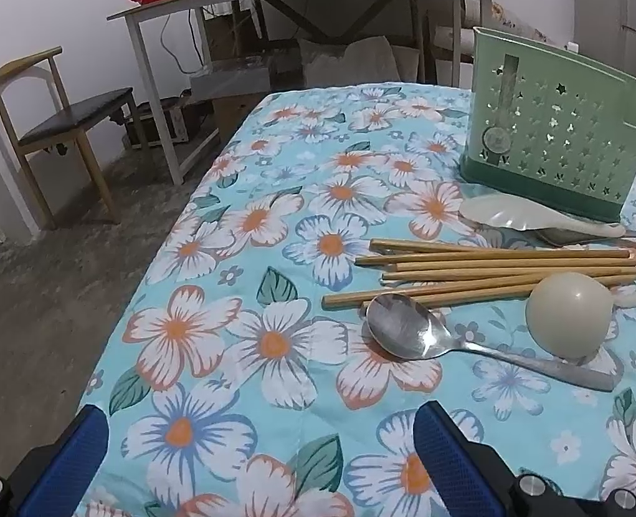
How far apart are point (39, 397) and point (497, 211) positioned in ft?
3.169

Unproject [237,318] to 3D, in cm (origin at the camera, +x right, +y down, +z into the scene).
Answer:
(-4.6, 3.5, 21.5)

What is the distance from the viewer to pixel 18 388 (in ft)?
2.307

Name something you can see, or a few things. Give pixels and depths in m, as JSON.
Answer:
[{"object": "wooden chair", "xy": [60, 117], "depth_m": 1.134}]

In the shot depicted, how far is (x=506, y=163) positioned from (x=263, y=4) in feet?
6.838

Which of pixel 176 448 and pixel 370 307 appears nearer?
pixel 176 448

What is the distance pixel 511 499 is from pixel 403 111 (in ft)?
1.465

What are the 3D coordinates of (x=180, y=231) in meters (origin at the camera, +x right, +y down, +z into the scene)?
(-0.114, -0.025, 0.306)

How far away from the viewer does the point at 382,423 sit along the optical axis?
6.59 inches

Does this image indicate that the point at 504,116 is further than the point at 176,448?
Yes

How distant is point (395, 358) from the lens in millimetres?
195

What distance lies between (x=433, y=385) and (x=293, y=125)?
36.6cm

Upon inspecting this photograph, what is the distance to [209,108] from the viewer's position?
1.903 m

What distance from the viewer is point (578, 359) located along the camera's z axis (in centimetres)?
18.5

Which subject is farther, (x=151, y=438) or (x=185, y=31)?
(x=185, y=31)

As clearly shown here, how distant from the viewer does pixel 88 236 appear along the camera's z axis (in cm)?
119.1

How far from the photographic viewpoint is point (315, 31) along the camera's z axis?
69.90 inches

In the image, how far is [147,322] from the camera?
8.83 inches
